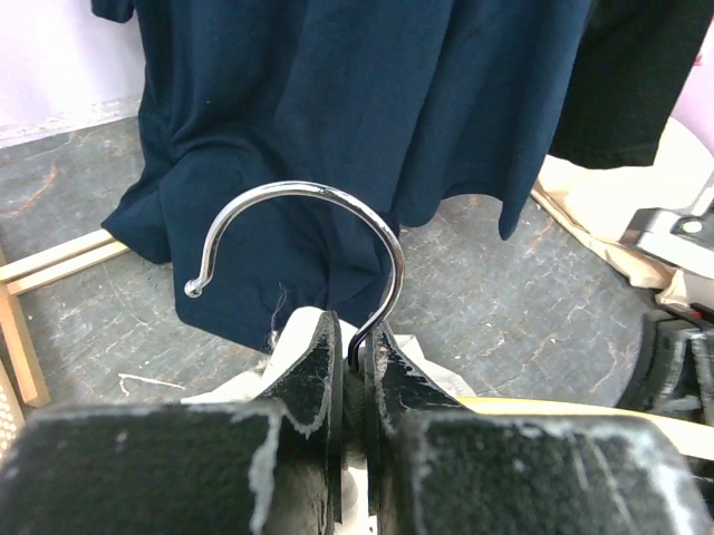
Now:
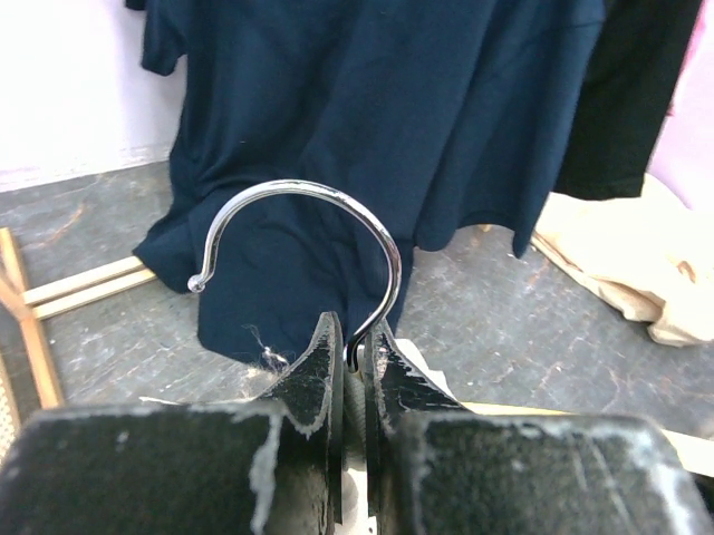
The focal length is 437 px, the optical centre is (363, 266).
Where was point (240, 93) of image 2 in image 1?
[198, 46]
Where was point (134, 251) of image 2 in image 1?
[105, 223]
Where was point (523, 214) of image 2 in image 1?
[510, 193]
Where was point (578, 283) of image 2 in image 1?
[583, 245]
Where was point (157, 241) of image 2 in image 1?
[130, 211]
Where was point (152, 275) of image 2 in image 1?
[126, 247]
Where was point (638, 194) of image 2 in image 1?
[651, 162]
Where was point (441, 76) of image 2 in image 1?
[410, 34]
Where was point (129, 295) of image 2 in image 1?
[106, 267]
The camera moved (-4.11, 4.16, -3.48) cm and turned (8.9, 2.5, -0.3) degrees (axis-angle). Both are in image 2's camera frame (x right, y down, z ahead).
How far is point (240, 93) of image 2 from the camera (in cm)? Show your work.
Match in image 1: (198, 46)
Lens distortion: small
With the camera's turn undone = (198, 46) rotated by (-8.9, -2.5, 0.3) degrees = (188, 122)
Parallax in x = 188 - 240 = -52 px
Pixels from centre = 188 - 363 = -175 px
Depth = (focal length * move right - pixels from centre * move ahead) / parallax = (437 * (-4.11) - (-175) * (-3.48)) / (-52) = (-1796.07 - 609) / (-52) = -2405.07 / (-52) = 46.3 cm
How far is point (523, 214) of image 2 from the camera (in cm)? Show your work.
Match in image 1: (510, 193)
Lens distortion: small
With the camera's turn undone = (510, 193) rotated by (-8.9, -2.5, 0.3) degrees = (487, 263)
Parallax in y = 263 - 214 = 49 px
Pixels from centre = 263 - 266 = -3 px
Depth = (focal length * move down - pixels from centre * move ahead) / parallax = (437 * 4.16 - (-3) * (-3.48)) / 49 = (1817.92 - 10.44) / 49 = 1807.48 / 49 = 36.9 cm
